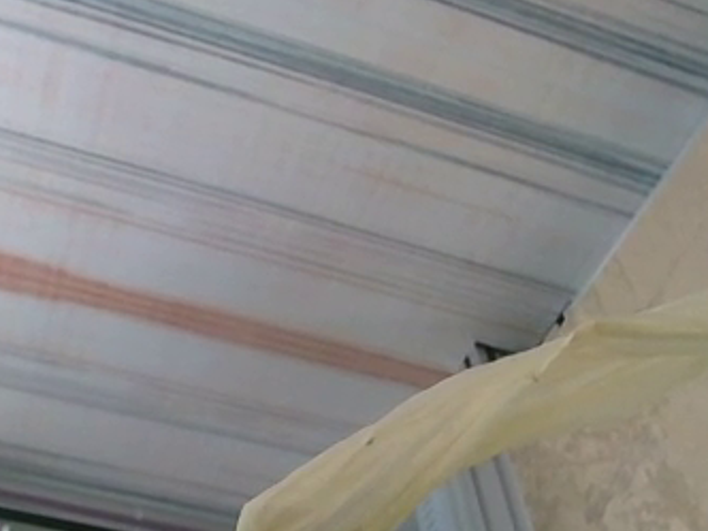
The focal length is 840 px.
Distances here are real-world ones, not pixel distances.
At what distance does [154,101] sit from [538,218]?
287mm

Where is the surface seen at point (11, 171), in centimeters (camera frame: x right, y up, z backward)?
(-24.0, 6.7, -56.8)

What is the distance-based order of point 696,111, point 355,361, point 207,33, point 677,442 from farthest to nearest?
point 355,361 → point 696,111 → point 207,33 → point 677,442

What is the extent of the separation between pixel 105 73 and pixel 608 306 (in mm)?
352

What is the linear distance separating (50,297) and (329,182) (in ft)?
0.78

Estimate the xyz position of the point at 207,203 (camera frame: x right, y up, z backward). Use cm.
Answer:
(-10.6, 4.4, -60.2)

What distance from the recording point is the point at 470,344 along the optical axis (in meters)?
0.71

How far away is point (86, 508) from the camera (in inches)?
29.91

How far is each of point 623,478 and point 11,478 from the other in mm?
542

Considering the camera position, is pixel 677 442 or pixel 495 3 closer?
pixel 677 442

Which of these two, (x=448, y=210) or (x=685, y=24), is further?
(x=448, y=210)

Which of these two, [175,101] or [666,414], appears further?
[175,101]

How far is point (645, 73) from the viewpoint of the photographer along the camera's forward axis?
58.0 cm

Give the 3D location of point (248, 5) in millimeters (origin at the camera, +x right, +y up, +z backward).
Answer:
(-66, 159, -524)

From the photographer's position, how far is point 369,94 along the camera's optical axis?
1.864ft

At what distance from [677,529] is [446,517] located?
0.807 feet

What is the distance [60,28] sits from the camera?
51.6 centimetres

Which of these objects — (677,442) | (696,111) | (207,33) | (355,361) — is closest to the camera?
(677,442)

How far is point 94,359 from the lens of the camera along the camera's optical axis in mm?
678

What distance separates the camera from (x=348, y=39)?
21.43 inches

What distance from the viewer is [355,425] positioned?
2.463ft

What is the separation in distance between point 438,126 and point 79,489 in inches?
18.67

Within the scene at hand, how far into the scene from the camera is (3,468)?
29.18 inches
